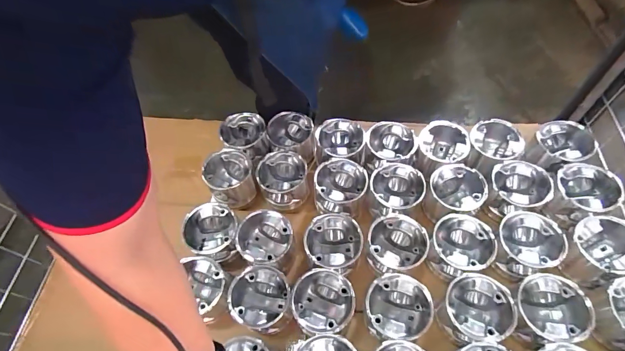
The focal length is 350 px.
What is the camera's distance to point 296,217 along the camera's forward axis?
69.6 cm

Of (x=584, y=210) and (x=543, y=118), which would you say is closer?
(x=584, y=210)

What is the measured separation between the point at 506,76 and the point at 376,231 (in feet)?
3.57

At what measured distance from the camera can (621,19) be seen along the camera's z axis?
4.210ft

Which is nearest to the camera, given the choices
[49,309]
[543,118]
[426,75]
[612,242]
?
[612,242]

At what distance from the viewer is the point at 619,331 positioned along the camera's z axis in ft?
1.61

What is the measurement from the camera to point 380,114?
153.3 centimetres

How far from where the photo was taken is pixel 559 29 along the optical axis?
1.38 m

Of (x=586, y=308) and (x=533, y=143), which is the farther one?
(x=533, y=143)

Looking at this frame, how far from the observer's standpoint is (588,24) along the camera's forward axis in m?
1.36

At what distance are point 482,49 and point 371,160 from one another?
1.07 metres

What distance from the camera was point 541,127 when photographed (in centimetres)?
66.1

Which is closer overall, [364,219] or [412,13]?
[364,219]

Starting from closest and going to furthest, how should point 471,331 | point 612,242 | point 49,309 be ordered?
point 471,331, point 612,242, point 49,309

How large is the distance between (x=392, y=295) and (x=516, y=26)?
1414 millimetres

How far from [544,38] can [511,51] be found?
13.1 centimetres

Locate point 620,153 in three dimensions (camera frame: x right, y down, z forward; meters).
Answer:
(0.529, -0.038, 0.597)

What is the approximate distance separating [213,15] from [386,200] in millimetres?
429

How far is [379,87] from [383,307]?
3.912ft

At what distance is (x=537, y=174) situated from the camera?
615mm

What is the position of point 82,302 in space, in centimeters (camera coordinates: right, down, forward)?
(-43.4, 23.9, 65.6)

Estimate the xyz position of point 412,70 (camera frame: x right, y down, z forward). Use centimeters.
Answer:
(42.5, -44.7, 147.3)

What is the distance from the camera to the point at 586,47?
1.32 m
